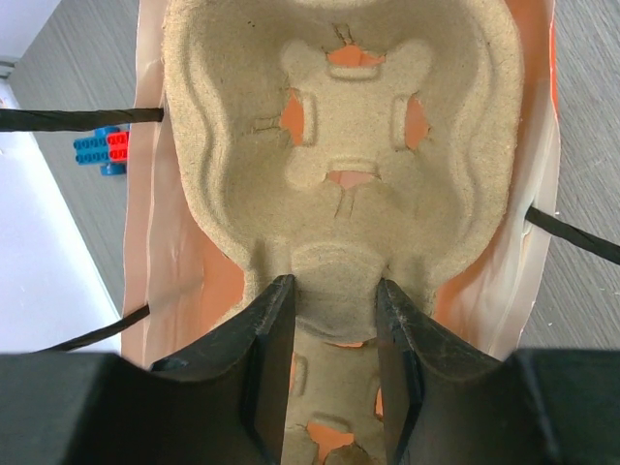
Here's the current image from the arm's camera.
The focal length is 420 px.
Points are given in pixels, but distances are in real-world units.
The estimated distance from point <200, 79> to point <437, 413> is 114 mm.
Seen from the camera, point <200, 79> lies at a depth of 130 mm.
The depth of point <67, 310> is 612 mm.
